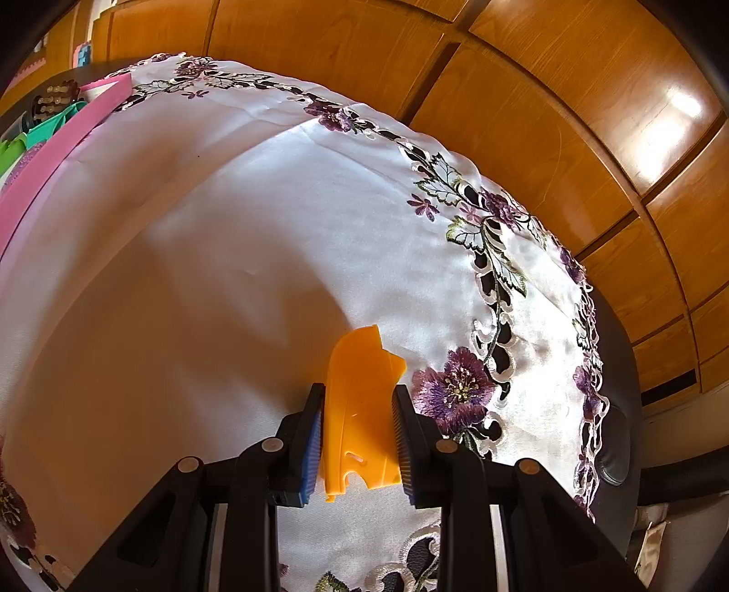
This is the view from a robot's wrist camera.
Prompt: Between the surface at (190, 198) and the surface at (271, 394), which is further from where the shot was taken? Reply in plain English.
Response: That's the surface at (190, 198).

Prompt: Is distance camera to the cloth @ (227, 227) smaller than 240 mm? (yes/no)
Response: Yes

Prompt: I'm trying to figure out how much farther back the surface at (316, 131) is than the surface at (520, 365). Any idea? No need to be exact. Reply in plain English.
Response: Estimated 28 mm.

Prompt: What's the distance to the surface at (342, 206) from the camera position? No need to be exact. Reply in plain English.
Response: I'd say 178 mm.

